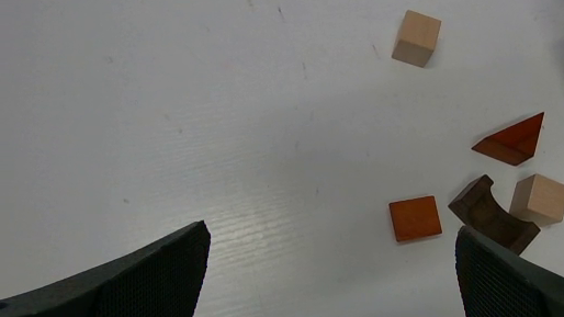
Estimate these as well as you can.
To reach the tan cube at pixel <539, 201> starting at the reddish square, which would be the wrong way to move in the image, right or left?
left
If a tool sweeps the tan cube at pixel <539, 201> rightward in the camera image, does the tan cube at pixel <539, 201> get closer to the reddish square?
no
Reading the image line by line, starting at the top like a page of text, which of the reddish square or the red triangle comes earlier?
the red triangle
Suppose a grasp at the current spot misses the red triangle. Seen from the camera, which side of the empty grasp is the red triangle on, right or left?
right
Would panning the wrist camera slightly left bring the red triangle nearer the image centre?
no
